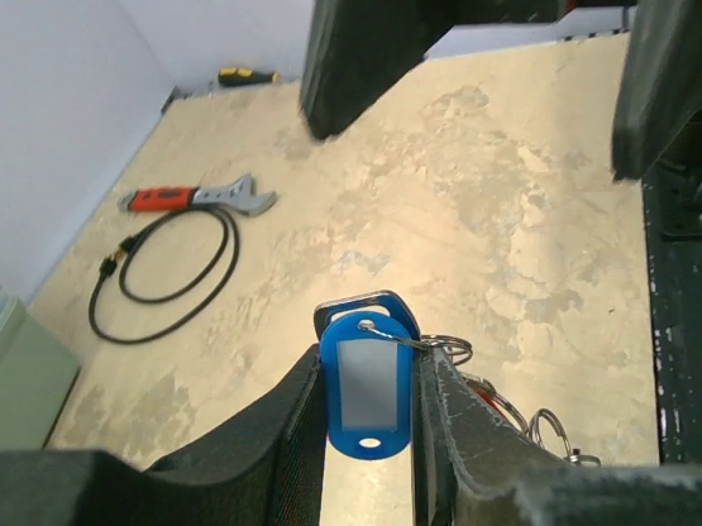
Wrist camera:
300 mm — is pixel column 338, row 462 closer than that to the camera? No.
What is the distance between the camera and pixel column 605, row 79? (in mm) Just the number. 588
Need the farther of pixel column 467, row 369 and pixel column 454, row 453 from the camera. pixel column 467, row 369
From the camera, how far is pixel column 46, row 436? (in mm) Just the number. 551
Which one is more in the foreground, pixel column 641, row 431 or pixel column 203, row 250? pixel column 641, row 431
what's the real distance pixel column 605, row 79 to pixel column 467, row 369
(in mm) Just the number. 387
